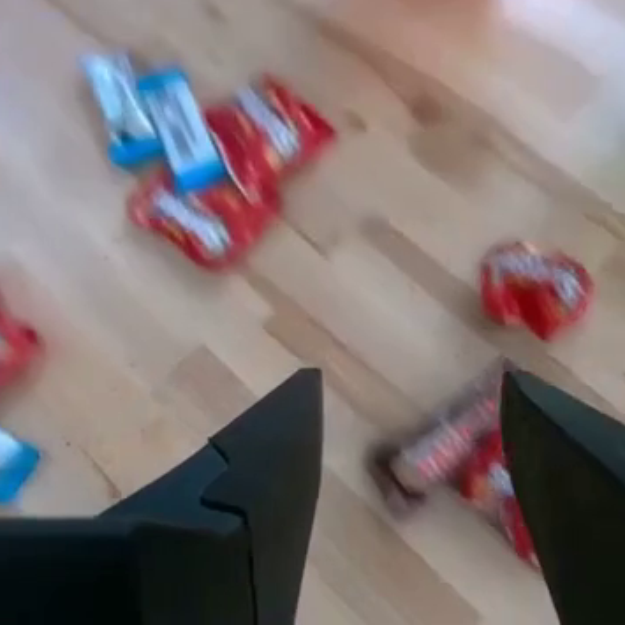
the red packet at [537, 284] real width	4 centimetres
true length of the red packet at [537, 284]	6 centimetres
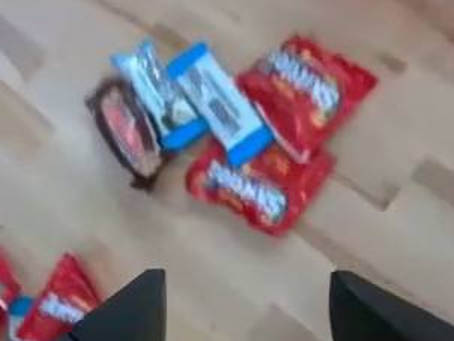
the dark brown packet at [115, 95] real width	3 centimetres
